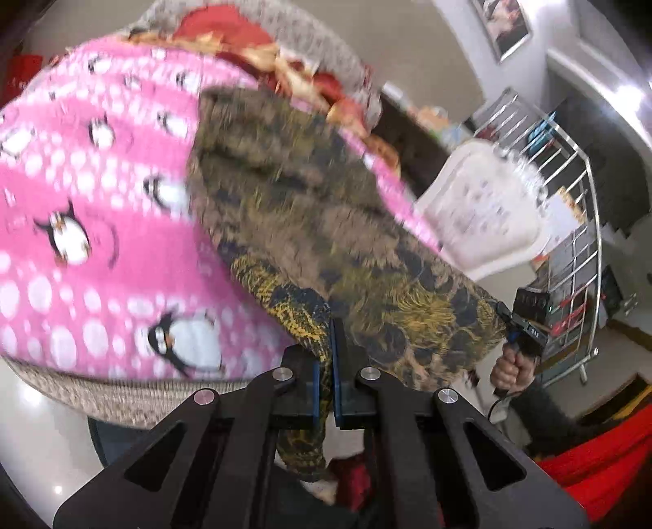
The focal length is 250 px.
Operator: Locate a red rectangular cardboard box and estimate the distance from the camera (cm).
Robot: Red rectangular cardboard box not visible
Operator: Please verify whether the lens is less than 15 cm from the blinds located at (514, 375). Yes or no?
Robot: Not in frame
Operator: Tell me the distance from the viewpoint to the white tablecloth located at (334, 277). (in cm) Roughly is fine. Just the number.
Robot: Not in view
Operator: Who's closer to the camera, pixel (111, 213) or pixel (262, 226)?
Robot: pixel (111, 213)
